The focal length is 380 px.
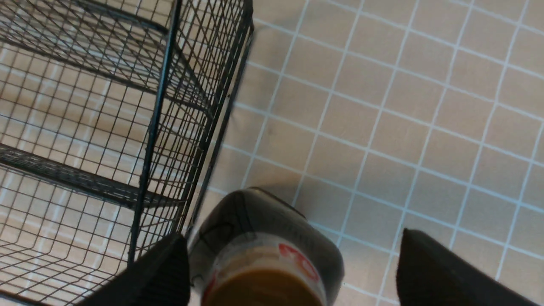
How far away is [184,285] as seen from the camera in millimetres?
113

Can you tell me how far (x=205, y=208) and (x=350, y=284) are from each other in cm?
14.6

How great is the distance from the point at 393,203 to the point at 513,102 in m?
0.151

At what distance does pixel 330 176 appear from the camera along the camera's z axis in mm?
353

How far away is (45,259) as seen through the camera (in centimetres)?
33.6

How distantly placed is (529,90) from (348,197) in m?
0.202

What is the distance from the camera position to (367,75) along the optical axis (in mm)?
363

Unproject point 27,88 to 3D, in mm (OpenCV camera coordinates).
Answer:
(-228, -65, 349)

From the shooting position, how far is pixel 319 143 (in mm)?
355

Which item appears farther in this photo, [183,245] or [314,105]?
[314,105]

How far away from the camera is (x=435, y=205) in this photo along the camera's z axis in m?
0.355

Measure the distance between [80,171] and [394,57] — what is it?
11.92 inches

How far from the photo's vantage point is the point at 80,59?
353 millimetres

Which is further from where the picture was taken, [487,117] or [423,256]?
[487,117]

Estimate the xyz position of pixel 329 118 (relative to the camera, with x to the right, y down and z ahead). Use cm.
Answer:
(4.6, -3.9, 35.8)

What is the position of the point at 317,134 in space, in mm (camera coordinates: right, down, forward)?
(35, -24, 356)

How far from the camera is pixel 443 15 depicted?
14.61 inches

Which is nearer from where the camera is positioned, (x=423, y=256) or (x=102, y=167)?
(x=423, y=256)

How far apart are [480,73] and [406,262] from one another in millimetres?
320

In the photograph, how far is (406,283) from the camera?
0.363 feet

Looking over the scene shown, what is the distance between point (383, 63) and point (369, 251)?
175mm
